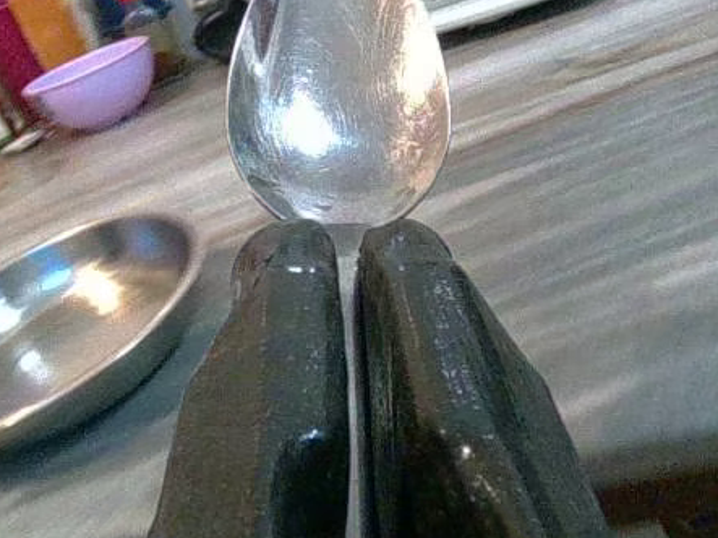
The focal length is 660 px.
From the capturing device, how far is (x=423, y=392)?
64mm

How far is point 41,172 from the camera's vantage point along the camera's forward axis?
0.59 m

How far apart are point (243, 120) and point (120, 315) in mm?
201

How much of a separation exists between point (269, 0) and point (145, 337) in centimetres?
15.8

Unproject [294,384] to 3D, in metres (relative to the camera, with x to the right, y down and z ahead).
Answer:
(-0.006, 0.011, 0.061)

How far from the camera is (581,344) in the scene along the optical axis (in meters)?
0.21

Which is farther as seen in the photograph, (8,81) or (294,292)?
(8,81)

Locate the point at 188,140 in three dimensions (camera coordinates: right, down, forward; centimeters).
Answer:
(-13.9, -10.5, 52.3)

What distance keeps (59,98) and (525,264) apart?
0.53 metres

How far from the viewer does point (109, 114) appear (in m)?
0.64

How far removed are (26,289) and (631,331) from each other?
278mm

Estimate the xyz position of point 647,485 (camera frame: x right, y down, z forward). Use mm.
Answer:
(75, 57, 181)

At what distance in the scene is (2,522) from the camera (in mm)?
220

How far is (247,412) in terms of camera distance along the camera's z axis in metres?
0.06

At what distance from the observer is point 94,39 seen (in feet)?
2.40

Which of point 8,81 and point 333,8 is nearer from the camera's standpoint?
point 333,8

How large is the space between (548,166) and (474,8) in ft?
0.74

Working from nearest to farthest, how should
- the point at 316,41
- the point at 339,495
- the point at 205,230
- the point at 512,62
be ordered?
1. the point at 339,495
2. the point at 316,41
3. the point at 205,230
4. the point at 512,62

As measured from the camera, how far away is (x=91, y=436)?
241 mm

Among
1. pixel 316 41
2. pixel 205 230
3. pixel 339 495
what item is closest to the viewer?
pixel 339 495

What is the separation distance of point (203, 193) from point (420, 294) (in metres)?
0.35

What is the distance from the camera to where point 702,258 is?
22.3cm

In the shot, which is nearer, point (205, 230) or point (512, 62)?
point (205, 230)
